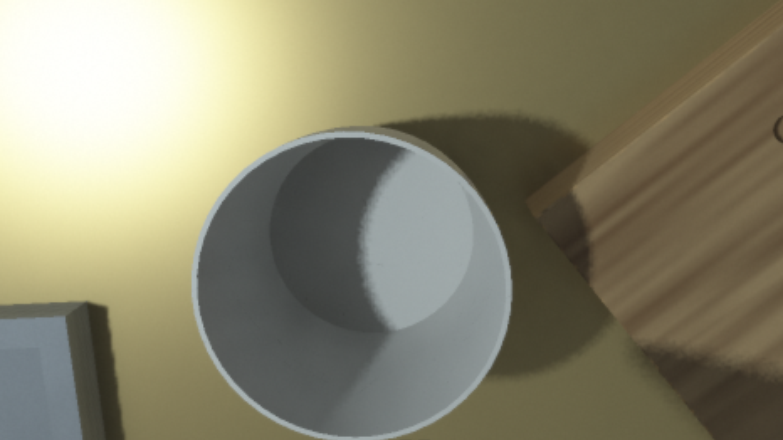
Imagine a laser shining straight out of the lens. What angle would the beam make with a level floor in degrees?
79°.

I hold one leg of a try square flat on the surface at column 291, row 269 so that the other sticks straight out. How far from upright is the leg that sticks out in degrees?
0°.

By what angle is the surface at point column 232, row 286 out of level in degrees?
86°.

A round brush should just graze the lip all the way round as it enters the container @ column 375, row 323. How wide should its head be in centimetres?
6cm.

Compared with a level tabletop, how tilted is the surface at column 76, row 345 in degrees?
88°.

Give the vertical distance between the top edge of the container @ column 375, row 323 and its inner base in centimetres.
5cm.

